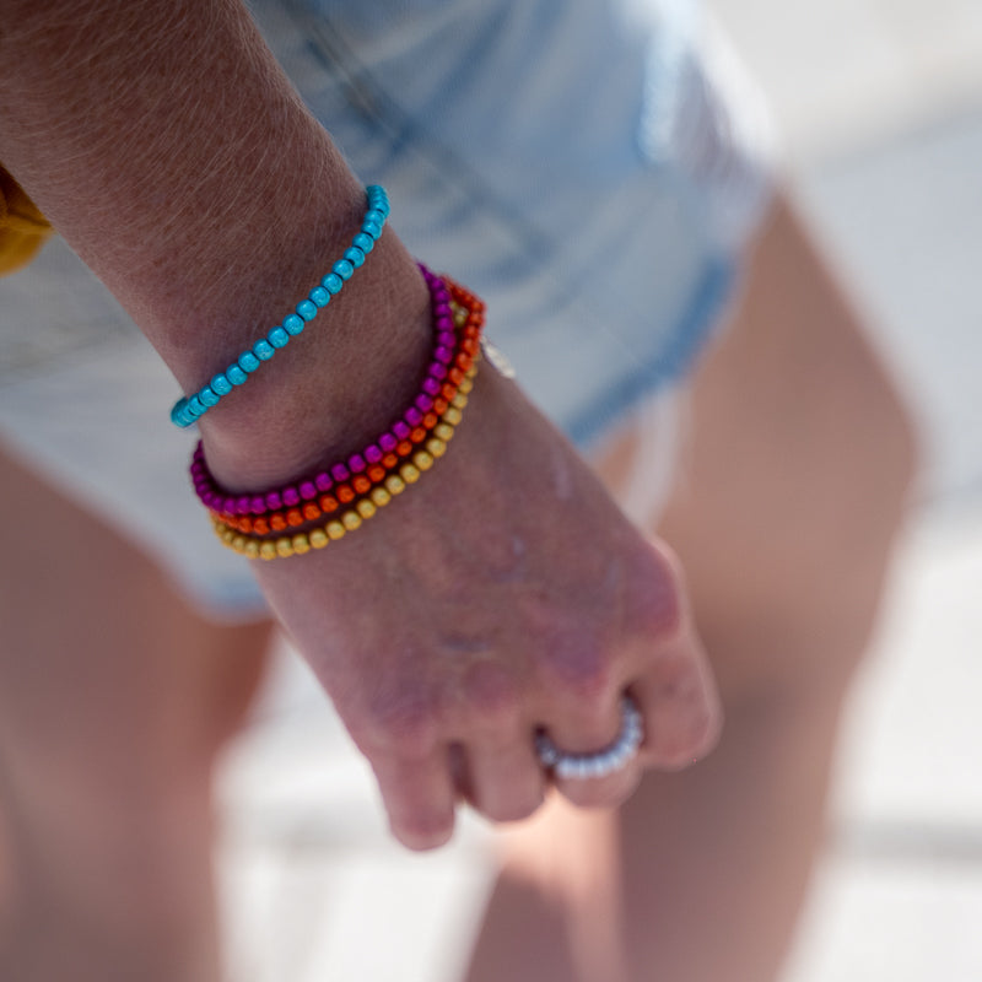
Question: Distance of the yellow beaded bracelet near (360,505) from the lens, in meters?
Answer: About 0.35m

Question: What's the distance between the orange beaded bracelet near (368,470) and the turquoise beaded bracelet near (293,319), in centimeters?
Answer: About 3cm

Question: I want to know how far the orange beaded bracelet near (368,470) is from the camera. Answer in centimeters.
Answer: About 35cm

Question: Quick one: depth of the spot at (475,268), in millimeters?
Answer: About 430mm

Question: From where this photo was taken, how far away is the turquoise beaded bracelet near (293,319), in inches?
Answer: About 13in

